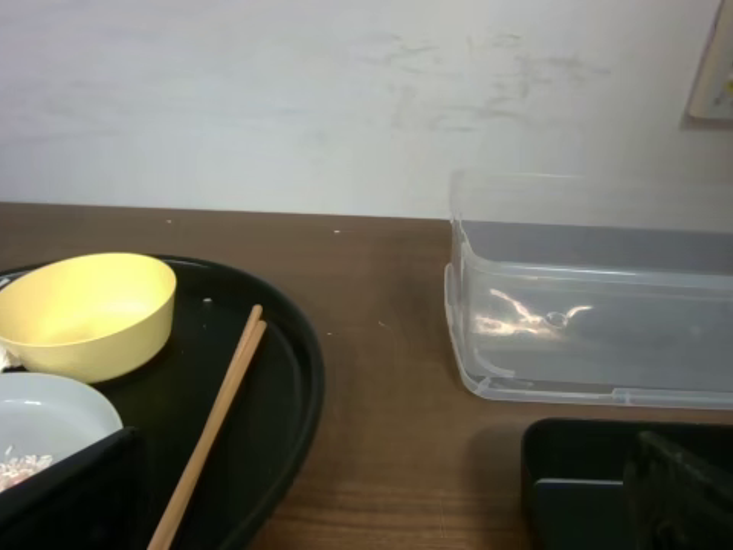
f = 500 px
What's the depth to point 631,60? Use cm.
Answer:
approximately 51.8 centimetres
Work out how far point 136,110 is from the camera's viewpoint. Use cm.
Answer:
approximately 57.5 centimetres
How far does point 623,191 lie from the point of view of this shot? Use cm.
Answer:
approximately 45.0 centimetres
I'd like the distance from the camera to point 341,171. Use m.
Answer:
approximately 0.597 metres
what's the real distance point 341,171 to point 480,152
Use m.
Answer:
approximately 0.166 metres
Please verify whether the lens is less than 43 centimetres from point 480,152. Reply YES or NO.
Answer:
NO
